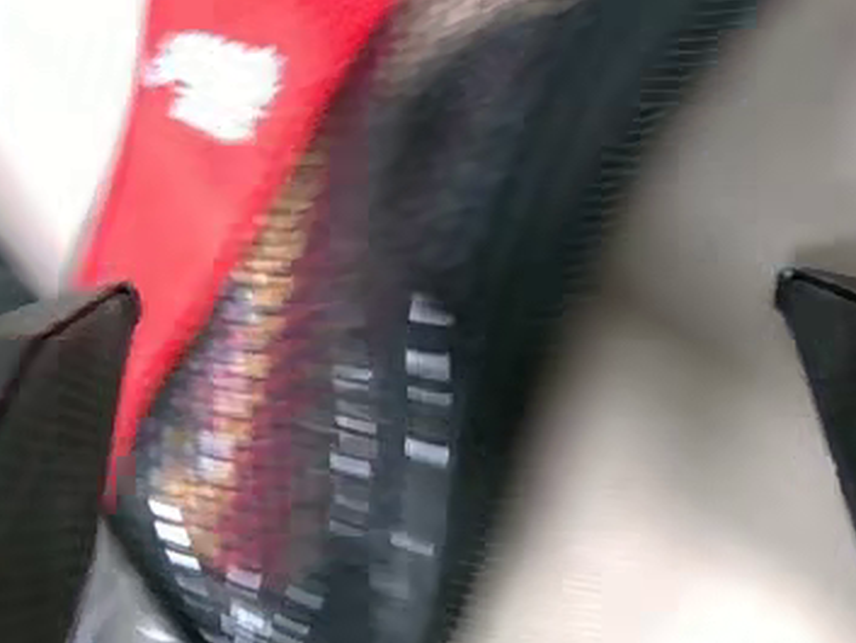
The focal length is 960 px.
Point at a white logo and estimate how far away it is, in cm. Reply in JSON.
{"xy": [226, 83], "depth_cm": 16.3}
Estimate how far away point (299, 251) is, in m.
0.14
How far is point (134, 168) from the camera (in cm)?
18.6
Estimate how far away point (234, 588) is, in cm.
15.1
